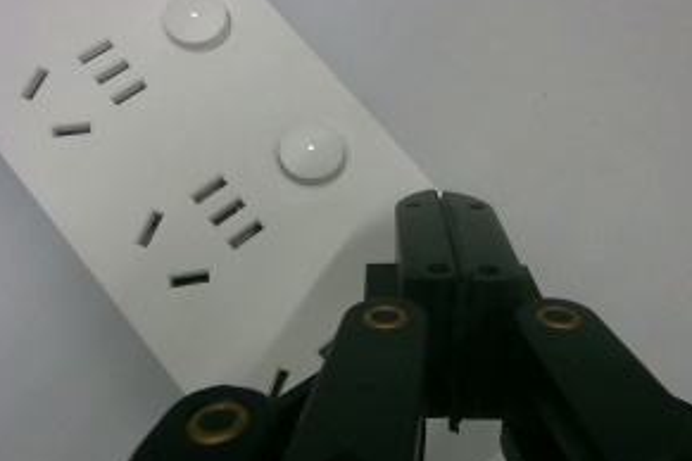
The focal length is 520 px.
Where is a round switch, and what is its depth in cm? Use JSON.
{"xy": [310, 153], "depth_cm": 11.3}
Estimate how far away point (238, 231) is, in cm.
10.8
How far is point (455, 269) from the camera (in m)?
0.084
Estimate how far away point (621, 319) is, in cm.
14.5
